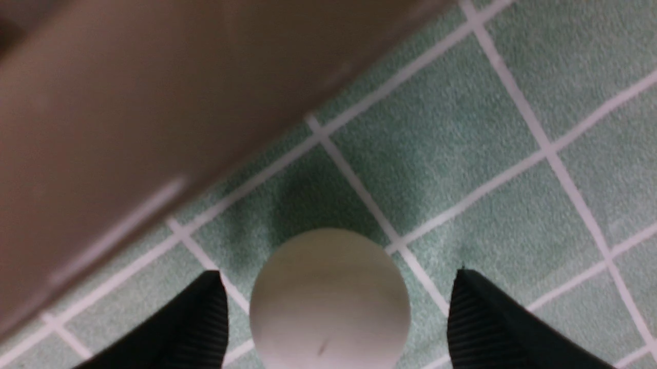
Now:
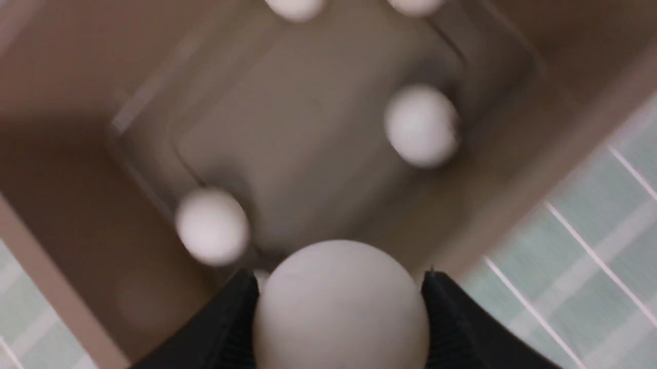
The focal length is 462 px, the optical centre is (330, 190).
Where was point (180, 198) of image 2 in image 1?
out of view
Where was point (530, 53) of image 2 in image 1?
out of view
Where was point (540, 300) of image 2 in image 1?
[586, 197]
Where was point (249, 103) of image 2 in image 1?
out of view
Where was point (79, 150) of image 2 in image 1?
out of view
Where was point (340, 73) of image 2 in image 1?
out of view
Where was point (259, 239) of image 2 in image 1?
out of view
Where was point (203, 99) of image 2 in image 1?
out of view
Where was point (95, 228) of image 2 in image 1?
out of view
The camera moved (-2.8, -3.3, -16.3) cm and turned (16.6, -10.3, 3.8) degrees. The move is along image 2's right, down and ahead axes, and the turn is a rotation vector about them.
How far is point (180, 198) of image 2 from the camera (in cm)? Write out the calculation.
Same point in image 1: out of view, so can't triangulate
Depth ≈ 29.8 cm
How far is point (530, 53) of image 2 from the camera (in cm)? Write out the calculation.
Same point in image 1: out of view, so can't triangulate
Depth ≈ 27.0 cm
